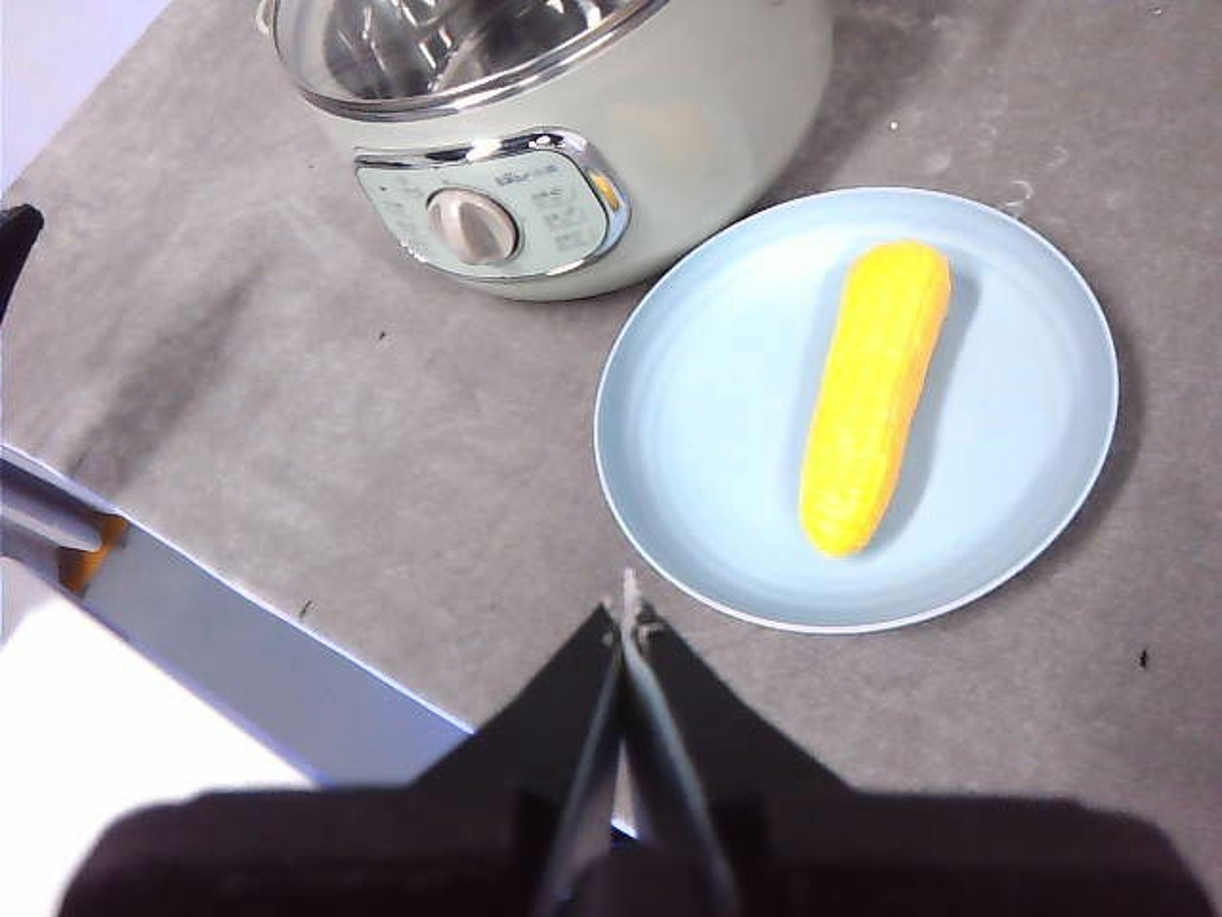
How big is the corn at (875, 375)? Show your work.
Actual size: about 12.8 cm
Opposite edges: (831, 555), (909, 242)
Apparent size = sqrt((909 - 831)^2 + (555 - 242)^2) = 323 px
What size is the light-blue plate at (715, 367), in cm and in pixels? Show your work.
Actual size: about 20.0 cm
Opposite edges: (596, 410), (1116, 410)
Apparent size = 1116 - 596 = 520 px
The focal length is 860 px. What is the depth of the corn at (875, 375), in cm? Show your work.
Depth = focal length * actual size / apparent size = 860 * 12.8 / 323 = 34.1 cm
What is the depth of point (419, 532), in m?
0.41
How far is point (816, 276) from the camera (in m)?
0.39
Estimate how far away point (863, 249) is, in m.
0.38
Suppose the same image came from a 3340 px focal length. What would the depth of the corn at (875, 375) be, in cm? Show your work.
Depth = focal length * actual size / apparent size = 3340 * 12.8 / 323 = 132.4 cm
